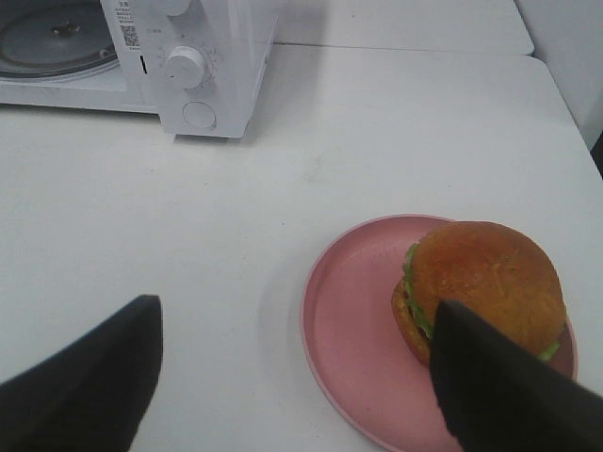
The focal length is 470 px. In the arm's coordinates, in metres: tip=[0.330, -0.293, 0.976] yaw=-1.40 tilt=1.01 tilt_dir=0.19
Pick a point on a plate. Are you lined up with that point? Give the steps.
Plate: at (349, 329)
Going straight down, the gripper lands: below the picture
Offset right in the picture ≈ 0.038 m
Offset up in the picture ≈ 0.101 m
Picture right, in the arm's axes = (cos(yaw), sin(yaw)) = (cos(-1.40), sin(-1.40)) = (0.170, -0.985)
Picture up, in the arm's axes = (-sin(yaw), cos(yaw)) = (0.985, 0.170)
Move = offset right × picture right + offset up × picture up = 0.038 × (0.170, -0.985) + 0.101 × (0.985, 0.170) = (0.106, -0.020) m
Target = tip + move = (0.330, -0.293) + (0.106, -0.020) = (0.436, -0.313) m
Distance to move = √(0.106² + (-0.020)²) = 0.108 m
Lined up (within 0.02 m)? 0.108 ≥ 0.02, so no
